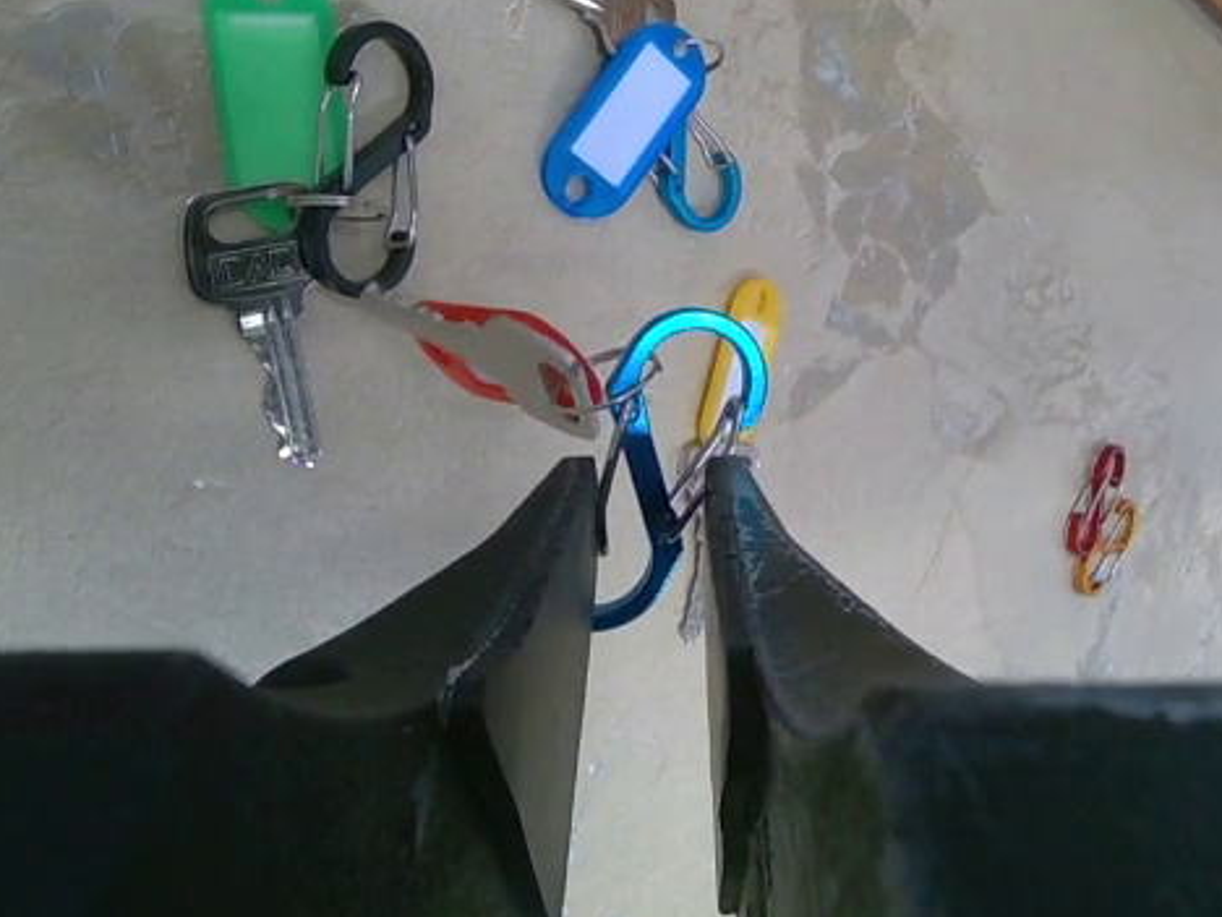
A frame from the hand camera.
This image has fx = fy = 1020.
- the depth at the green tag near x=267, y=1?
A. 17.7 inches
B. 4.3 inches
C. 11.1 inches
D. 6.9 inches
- D
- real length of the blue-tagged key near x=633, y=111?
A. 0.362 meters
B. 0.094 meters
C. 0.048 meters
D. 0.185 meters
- C
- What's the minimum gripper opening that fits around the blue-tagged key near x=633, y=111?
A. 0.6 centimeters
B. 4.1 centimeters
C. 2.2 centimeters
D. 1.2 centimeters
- C
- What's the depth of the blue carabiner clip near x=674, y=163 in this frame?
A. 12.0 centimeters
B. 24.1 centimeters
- B
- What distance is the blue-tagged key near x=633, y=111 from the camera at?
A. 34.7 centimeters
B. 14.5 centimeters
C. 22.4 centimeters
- C
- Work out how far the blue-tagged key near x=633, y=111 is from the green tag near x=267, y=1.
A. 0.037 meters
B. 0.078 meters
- B
